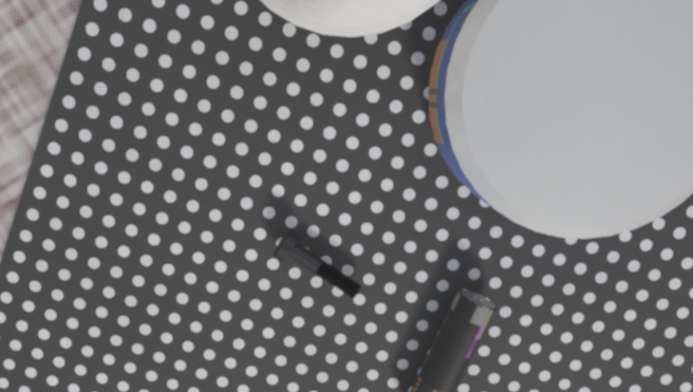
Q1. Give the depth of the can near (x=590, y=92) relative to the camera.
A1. Approximately 15.7 cm.

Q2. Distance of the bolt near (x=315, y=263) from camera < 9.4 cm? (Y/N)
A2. N

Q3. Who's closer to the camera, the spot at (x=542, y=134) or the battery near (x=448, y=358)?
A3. That's the spot at (x=542, y=134).

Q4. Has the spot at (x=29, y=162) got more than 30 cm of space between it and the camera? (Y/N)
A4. N

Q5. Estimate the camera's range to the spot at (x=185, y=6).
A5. Approximately 18.3 cm.

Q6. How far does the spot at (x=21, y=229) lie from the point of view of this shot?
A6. About 19.5 cm from the camera.

